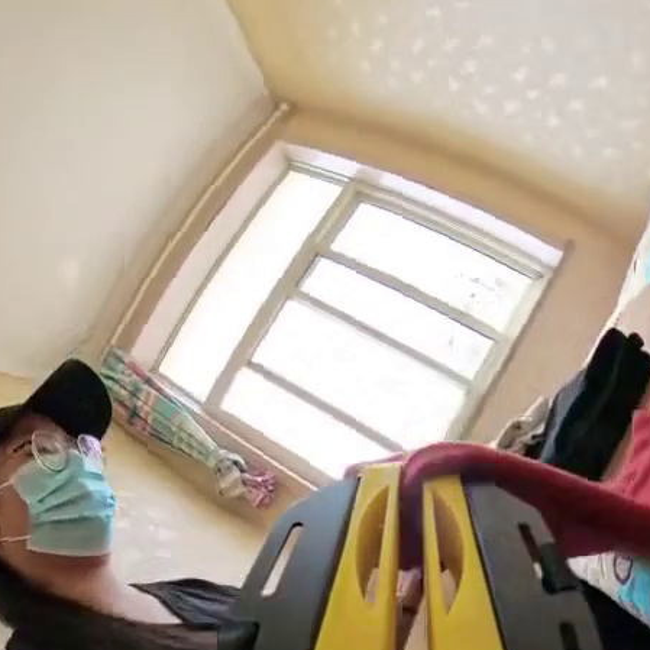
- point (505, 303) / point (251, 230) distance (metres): 1.70
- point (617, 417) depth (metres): 0.73
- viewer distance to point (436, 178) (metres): 2.41
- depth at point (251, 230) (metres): 2.85
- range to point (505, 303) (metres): 2.21
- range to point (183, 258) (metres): 2.60
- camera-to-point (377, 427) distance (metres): 2.13
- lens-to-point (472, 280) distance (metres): 2.31
